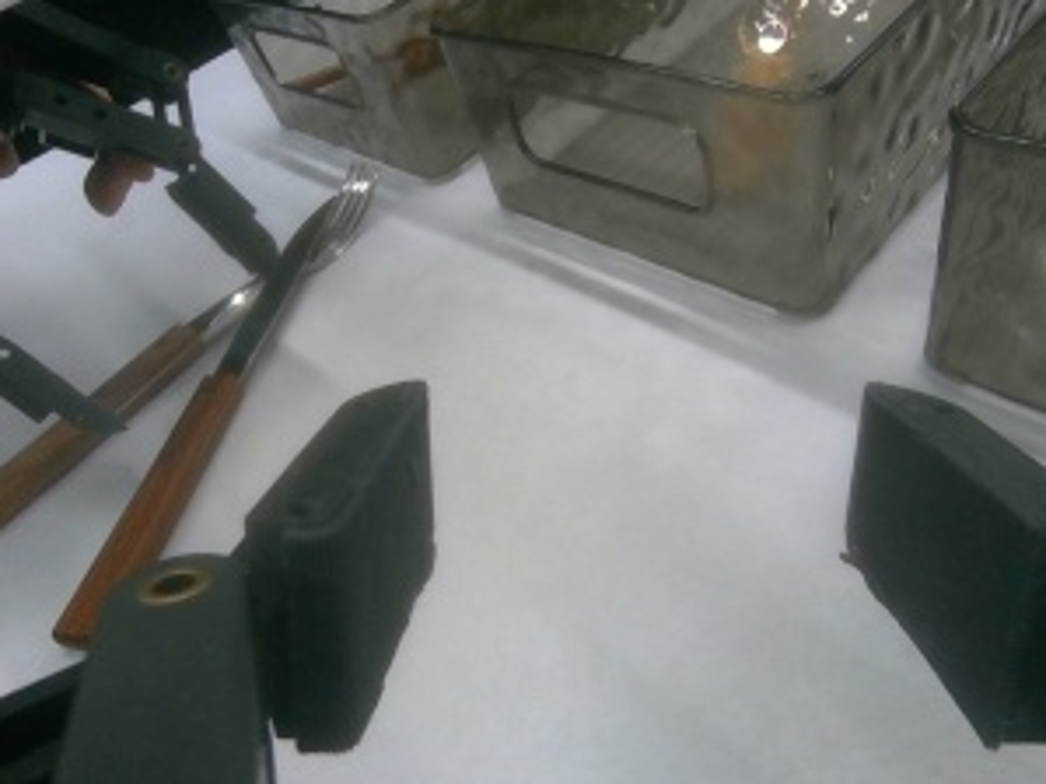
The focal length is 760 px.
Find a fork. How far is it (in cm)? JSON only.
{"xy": [323, 236], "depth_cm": 32.5}
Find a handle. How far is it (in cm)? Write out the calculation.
Position in the image: (162, 495)
Edge pixels: (73, 645), (235, 375)
Span in pixels = √((235 - 73)² + (645 - 375)²) = 315 px
Actual span ≈ 9.8 cm
Distance = focal length × actual span / span in pixels = 760 × 9.8 / 315 = 23.6 cm
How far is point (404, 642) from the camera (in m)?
0.20
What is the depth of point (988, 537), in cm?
7.2
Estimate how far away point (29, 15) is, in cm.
20.8
